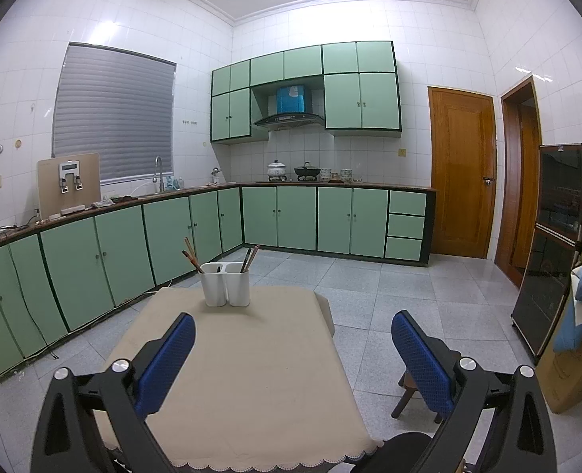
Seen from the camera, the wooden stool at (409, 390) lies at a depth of 0.70 m.
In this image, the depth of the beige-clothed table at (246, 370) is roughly 0.46 m.
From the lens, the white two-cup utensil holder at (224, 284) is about 0.70 m away.
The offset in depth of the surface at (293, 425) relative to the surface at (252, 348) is -0.21 m.
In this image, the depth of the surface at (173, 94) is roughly 2.23 m.
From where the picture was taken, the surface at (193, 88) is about 2.48 m away.
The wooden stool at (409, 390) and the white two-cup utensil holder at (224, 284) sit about 0.77 m from each other.
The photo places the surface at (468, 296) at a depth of 1.57 m.
